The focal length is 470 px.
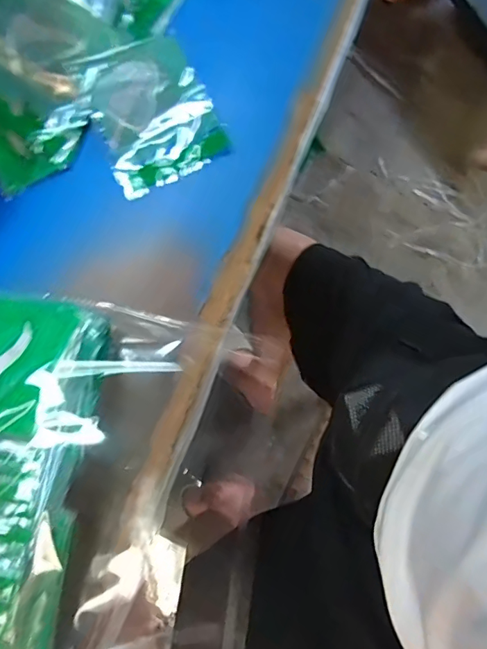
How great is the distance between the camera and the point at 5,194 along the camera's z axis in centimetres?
42.6

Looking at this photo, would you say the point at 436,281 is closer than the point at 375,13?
Yes

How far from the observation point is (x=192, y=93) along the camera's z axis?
445 mm

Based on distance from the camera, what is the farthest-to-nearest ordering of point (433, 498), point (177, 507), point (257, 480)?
point (257, 480) → point (177, 507) → point (433, 498)

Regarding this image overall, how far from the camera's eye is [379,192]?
123.5cm

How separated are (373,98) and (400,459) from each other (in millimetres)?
1188

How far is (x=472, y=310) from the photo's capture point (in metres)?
1.155

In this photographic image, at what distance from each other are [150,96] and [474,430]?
424 millimetres

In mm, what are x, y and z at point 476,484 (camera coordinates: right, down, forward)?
(188, 129, 377)

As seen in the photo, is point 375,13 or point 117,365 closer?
point 117,365

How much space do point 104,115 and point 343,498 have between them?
46.4 centimetres

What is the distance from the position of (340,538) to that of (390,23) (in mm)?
1449

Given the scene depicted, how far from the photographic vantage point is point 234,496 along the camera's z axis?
36.74 inches

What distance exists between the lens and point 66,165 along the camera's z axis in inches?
16.77

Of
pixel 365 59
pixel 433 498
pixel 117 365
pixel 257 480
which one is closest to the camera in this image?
pixel 117 365

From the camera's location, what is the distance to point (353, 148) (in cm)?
125.4

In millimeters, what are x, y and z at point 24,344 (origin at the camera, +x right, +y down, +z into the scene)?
(-150, 14, 321)

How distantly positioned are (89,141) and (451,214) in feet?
3.416

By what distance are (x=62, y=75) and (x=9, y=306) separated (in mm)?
228

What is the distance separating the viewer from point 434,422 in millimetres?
456

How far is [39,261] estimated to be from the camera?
432 mm

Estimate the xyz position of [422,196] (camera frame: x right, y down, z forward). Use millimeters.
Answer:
(470, -336, 1228)

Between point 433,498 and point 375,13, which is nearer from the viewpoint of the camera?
point 433,498
